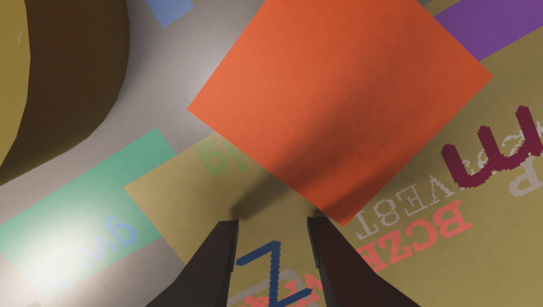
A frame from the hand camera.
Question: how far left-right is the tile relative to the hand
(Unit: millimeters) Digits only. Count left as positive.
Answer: -22

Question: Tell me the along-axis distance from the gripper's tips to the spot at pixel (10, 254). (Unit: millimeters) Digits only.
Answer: 6

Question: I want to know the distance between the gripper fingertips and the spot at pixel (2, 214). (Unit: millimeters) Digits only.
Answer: 107

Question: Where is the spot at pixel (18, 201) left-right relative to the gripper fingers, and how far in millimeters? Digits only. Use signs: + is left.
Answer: 100

